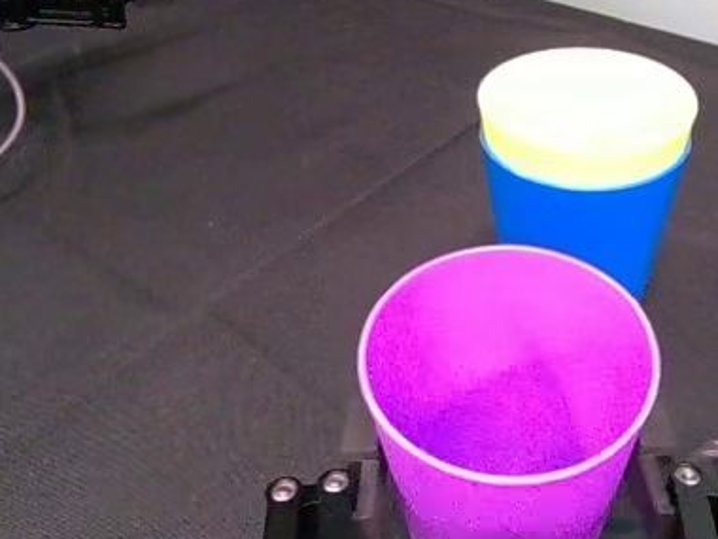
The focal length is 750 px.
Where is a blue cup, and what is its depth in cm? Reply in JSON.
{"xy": [611, 229], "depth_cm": 20.8}
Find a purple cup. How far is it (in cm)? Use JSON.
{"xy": [511, 362], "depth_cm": 18.8}
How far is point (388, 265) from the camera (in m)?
0.30
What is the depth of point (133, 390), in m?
0.25
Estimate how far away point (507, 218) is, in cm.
22.5
